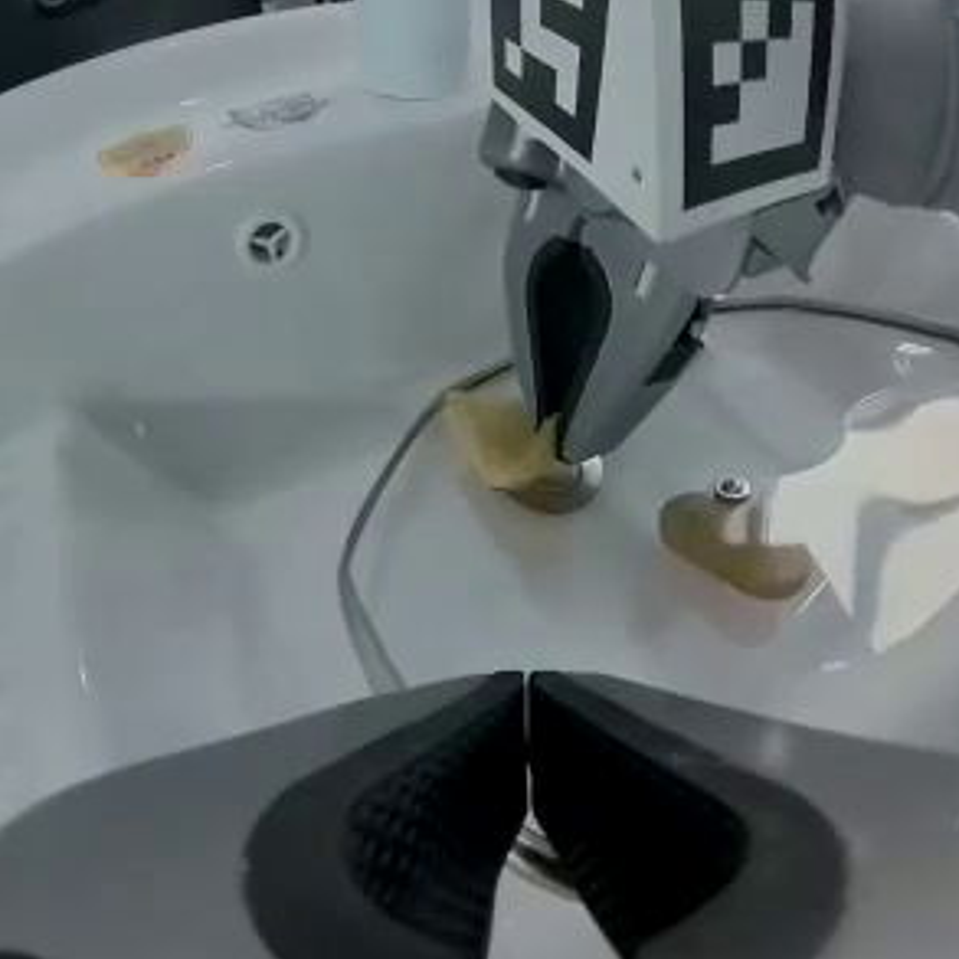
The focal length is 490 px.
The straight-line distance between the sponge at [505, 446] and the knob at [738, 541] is 0.11 metres.
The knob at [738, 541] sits 0.19 metres from the camera.
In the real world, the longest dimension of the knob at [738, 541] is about 0.06 metres.
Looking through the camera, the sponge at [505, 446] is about 0.22 metres away.
